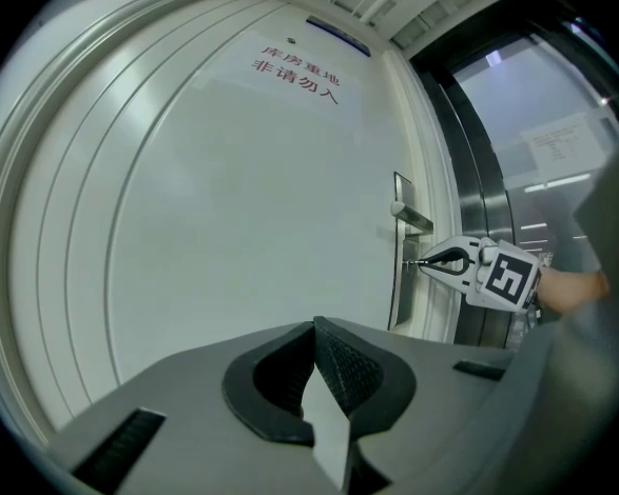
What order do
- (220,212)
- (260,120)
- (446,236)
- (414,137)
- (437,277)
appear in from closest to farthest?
(220,212), (260,120), (437,277), (446,236), (414,137)

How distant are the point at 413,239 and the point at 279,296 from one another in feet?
0.977

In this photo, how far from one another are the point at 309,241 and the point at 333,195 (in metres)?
0.084

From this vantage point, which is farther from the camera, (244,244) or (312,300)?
(312,300)

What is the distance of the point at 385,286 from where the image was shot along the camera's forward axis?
27.3 cm

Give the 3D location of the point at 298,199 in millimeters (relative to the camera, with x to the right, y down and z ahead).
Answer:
(-14, -65, 210)

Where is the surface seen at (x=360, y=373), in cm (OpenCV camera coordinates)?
(2.4, 6.2, 6.4)

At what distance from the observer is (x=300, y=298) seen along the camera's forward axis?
20.2 cm

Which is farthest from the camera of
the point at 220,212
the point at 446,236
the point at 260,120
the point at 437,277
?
the point at 446,236

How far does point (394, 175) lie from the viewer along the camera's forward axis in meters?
0.310

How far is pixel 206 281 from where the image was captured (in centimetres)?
15.6

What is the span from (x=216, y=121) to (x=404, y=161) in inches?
16.08

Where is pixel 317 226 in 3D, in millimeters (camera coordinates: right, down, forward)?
(12, -29, 220)

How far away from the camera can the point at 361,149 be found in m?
0.271

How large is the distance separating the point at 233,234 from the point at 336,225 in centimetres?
14.3

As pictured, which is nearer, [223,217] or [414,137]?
[223,217]

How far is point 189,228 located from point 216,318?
106 mm

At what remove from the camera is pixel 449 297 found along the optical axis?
12.00 inches

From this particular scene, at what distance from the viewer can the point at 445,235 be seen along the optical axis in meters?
0.317

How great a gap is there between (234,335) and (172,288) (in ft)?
0.290

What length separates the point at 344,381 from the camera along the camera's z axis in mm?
73

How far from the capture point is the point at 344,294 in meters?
0.233

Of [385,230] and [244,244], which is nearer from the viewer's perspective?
[244,244]
